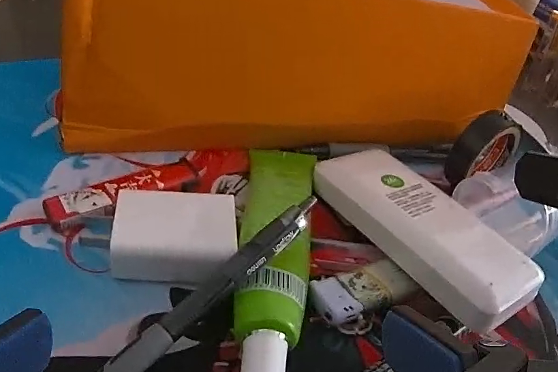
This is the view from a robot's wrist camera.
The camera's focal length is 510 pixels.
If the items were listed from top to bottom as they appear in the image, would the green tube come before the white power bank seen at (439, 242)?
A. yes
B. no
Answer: B
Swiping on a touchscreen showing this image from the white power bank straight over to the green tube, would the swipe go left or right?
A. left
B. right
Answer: A
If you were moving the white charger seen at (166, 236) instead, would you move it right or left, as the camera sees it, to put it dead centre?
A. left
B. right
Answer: B
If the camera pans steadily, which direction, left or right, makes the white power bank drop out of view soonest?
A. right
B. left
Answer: B
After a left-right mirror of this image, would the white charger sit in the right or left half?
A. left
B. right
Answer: B
